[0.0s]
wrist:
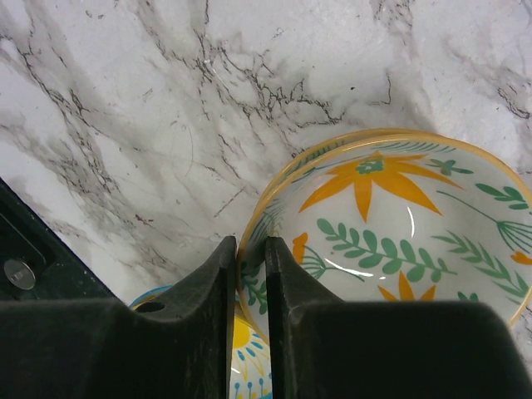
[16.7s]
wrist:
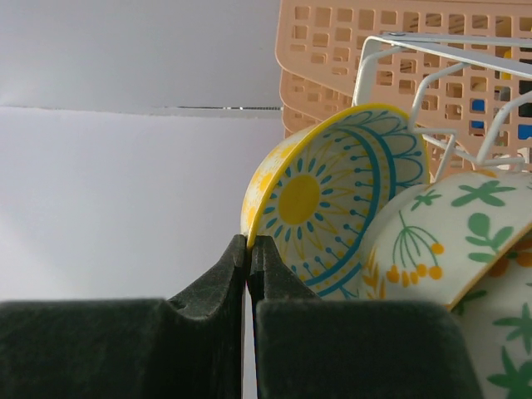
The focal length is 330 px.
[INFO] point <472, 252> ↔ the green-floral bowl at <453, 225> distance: 0.5 inches
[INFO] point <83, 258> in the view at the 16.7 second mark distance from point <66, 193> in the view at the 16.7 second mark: 5.6 inches
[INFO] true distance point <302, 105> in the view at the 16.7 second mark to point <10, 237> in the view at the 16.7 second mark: 26.8 inches
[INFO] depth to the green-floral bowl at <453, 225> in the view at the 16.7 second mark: 4.3 inches
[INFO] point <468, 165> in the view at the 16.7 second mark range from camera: 14.1 inches
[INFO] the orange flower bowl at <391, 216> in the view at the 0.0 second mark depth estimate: 6.8 inches
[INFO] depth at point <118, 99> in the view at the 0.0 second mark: 8.1 inches
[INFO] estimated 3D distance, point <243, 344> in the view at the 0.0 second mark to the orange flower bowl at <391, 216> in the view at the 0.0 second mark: 5.3 inches
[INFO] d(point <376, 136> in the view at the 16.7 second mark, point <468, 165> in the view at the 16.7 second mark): 9.6 inches
